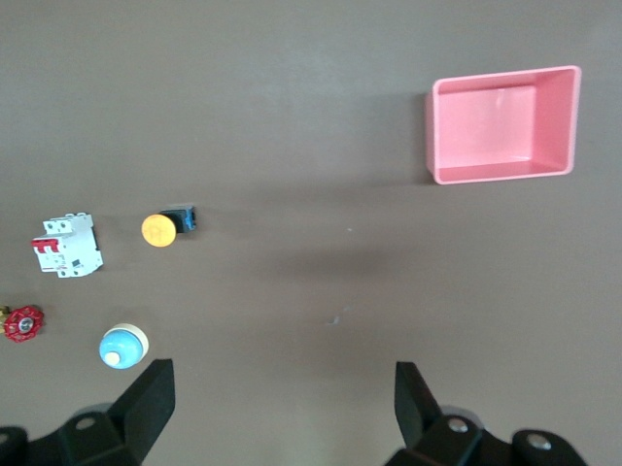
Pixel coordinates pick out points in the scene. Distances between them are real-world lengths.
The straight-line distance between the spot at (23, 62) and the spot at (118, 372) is 17.7 in.
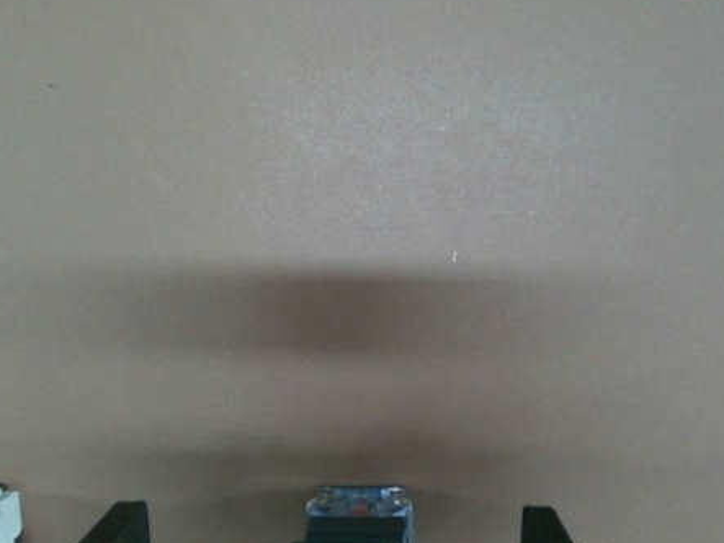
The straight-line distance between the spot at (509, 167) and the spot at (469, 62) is 1.5 in.
